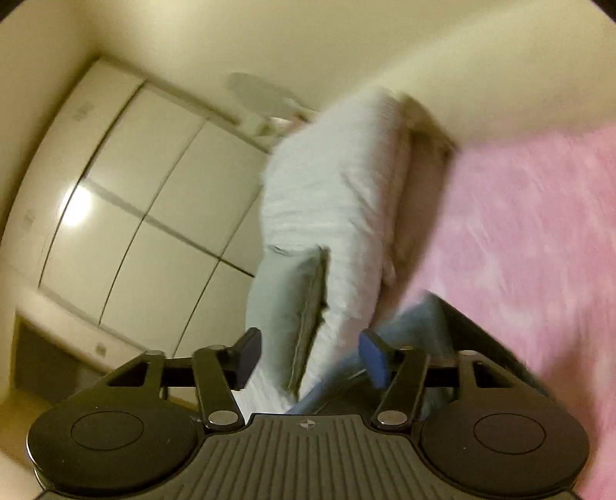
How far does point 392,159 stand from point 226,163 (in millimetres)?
1414

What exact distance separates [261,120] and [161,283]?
1251 millimetres

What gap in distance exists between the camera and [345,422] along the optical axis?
0.186 ft

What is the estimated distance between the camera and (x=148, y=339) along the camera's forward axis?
178.7 cm

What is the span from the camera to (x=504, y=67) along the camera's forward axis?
0.393 metres

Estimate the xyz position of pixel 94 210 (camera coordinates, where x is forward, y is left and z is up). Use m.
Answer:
(1.524, 1.407, 0.361)

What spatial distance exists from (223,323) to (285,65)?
65.47 inches

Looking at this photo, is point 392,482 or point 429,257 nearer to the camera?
point 392,482

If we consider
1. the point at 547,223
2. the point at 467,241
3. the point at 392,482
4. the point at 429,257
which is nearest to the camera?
the point at 392,482

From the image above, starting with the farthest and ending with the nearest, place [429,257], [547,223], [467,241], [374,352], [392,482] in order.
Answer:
[429,257] > [467,241] > [547,223] > [374,352] > [392,482]

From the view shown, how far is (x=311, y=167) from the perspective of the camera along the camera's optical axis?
2.614 ft

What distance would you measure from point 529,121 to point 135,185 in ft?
6.647

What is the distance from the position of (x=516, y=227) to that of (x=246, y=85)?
137.1 cm

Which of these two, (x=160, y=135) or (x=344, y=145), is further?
(x=160, y=135)

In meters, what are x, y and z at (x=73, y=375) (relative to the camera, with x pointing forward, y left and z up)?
(1.907, 2.186, -1.050)

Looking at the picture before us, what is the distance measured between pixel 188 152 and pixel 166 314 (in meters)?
1.119

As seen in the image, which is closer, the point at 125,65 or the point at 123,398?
the point at 123,398

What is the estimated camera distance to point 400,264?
2.445 ft

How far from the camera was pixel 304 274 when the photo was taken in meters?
0.736

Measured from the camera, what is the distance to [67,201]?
141.9 centimetres

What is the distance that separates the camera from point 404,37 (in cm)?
60.3

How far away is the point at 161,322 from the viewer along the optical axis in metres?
1.811

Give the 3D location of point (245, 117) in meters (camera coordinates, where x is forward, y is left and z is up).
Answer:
(1.623, 0.370, 0.935)
